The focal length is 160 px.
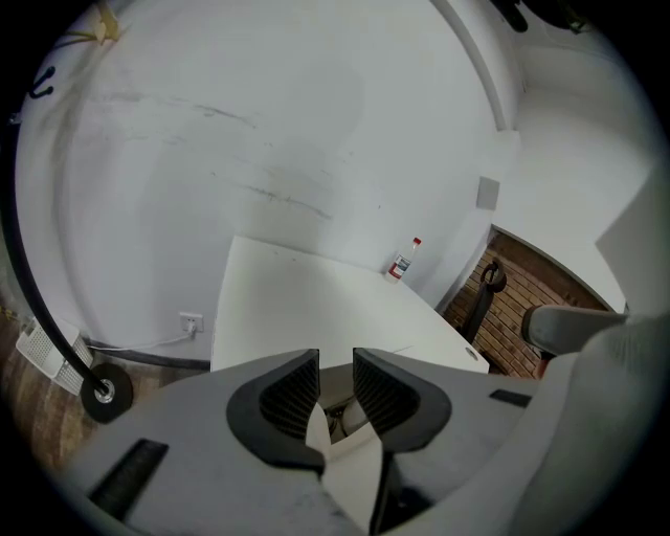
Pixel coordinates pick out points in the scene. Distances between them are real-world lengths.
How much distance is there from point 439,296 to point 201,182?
1.376 metres

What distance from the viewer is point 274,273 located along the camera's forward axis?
0.339 m

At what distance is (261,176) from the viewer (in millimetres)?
354

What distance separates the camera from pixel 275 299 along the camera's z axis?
10.75 inches

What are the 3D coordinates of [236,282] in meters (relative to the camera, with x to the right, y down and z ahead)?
(-0.180, 0.028, 0.257)

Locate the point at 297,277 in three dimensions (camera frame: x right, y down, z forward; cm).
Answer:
(-9.1, 2.8, 37.1)

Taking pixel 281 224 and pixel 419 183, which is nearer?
pixel 281 224

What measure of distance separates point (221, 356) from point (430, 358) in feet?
1.393

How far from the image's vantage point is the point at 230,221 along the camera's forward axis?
375 mm

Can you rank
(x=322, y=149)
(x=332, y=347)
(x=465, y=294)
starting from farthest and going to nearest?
(x=465, y=294)
(x=322, y=149)
(x=332, y=347)

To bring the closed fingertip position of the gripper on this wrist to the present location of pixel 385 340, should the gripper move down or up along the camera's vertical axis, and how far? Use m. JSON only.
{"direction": "down", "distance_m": 0.109}

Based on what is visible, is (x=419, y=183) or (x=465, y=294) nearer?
(x=419, y=183)

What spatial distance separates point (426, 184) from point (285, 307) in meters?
0.754

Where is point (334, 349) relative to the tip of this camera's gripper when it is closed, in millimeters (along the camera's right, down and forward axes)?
(-10, 81, 129)

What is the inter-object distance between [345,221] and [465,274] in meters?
1.073

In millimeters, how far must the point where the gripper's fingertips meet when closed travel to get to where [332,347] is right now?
154

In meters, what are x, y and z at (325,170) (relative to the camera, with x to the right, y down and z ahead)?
(-0.031, -0.282, 0.417)

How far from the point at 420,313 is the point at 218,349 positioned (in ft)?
2.012

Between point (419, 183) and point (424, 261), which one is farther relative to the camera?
point (424, 261)

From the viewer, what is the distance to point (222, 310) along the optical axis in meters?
0.194

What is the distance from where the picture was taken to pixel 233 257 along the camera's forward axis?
313 millimetres

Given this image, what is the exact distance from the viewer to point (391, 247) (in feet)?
2.333

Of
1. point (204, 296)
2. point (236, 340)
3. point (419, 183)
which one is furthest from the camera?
point (419, 183)

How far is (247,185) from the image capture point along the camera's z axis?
0.351 meters

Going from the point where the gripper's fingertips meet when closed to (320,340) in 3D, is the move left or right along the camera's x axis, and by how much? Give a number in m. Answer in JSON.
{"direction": "left", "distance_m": 0.032}

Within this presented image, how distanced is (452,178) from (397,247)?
510 mm

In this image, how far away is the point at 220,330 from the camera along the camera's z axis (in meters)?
0.168
